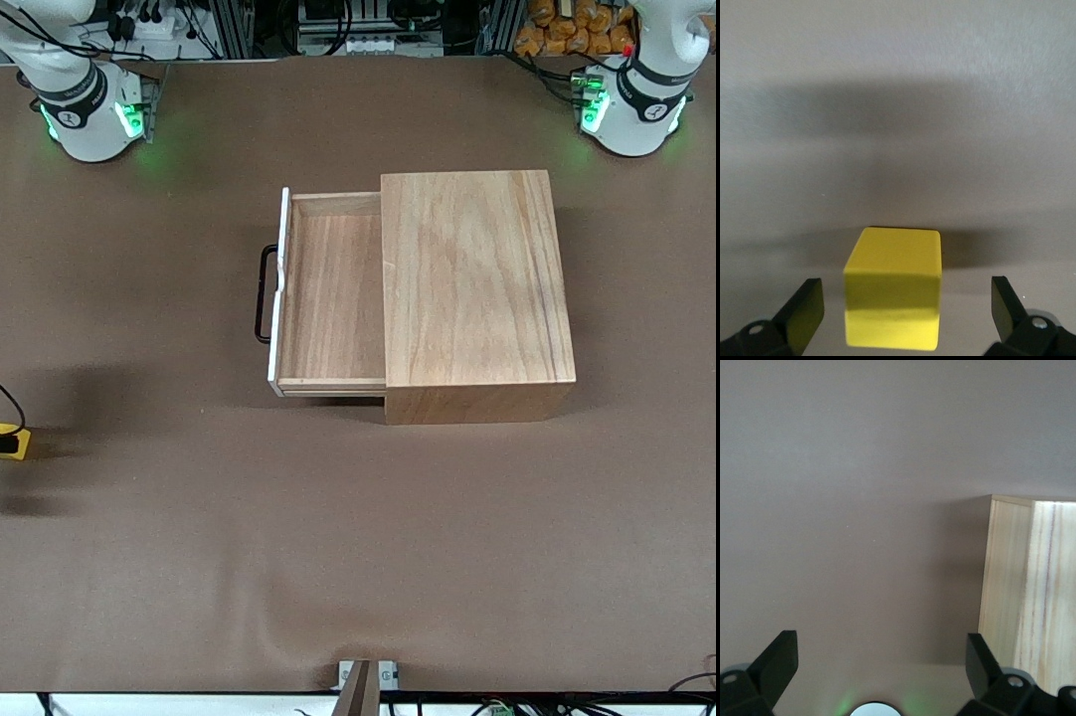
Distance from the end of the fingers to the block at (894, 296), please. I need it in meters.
0.016 metres.
